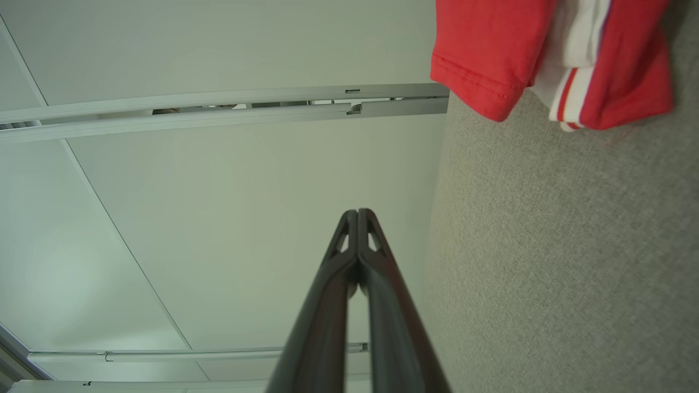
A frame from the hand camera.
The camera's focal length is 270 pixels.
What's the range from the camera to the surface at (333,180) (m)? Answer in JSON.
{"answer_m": 0.563}
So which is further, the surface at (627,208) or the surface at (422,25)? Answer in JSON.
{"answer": "surface at (422,25)"}
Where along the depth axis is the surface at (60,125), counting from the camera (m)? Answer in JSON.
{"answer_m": 0.469}
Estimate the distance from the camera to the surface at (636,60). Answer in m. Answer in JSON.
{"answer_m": 0.094}
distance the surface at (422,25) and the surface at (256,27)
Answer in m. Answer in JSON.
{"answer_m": 0.269}
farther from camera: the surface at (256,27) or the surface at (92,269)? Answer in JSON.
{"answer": "surface at (92,269)"}
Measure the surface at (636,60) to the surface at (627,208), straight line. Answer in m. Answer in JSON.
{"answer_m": 0.058}
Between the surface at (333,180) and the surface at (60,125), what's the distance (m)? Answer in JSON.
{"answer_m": 0.521}
